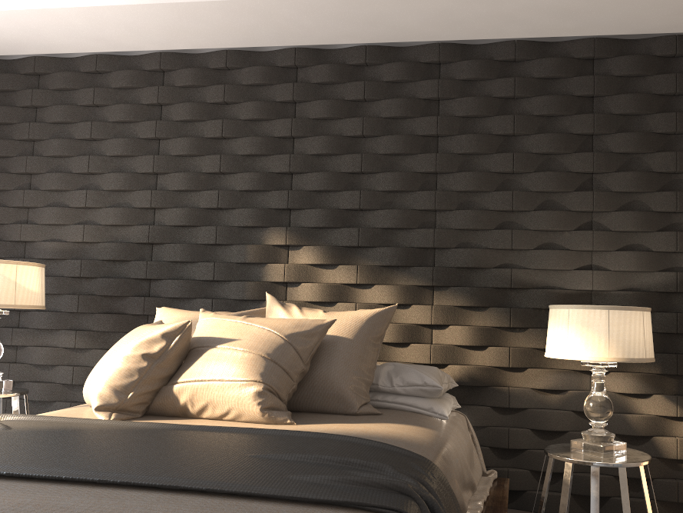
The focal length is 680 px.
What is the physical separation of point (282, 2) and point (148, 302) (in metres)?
1.76

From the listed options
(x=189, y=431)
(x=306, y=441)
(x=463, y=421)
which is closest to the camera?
(x=306, y=441)

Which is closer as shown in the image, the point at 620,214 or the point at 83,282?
the point at 620,214

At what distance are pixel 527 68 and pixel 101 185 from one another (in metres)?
2.47

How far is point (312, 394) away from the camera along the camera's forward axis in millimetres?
2802

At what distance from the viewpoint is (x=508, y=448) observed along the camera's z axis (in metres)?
3.28

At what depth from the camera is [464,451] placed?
2.74 meters

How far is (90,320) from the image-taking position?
3.97m

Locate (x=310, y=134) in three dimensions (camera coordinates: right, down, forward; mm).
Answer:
(-163, -666, 3722)

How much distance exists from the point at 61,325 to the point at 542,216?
273cm

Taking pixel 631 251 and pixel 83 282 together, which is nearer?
pixel 631 251

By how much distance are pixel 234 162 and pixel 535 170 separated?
1633 millimetres

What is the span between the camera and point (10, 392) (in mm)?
3436

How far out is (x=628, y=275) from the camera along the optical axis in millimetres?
3238

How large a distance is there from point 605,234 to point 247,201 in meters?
1.91

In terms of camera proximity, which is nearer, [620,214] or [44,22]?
[620,214]

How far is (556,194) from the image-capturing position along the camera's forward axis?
3.37m

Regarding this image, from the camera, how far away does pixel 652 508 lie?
3091 mm

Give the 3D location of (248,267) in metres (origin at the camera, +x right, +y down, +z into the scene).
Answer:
(-0.50, 0.06, 3.76)

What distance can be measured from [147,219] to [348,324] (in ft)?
5.19

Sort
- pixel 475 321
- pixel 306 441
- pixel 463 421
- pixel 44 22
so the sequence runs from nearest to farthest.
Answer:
pixel 306 441
pixel 463 421
pixel 475 321
pixel 44 22

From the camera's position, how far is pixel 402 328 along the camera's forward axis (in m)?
3.47

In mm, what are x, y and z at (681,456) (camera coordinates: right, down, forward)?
(1613, 950, 3066)
